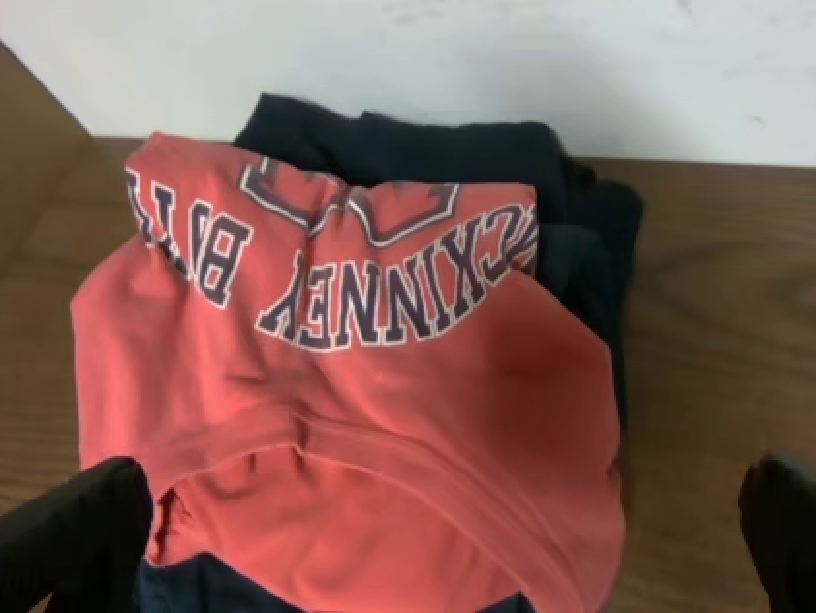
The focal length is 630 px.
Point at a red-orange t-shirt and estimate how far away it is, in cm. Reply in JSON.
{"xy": [347, 383], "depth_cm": 30.0}
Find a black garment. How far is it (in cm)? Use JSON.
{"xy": [373, 148], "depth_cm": 44.3}
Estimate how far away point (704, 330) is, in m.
0.389
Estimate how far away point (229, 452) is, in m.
0.272
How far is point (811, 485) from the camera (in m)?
0.080
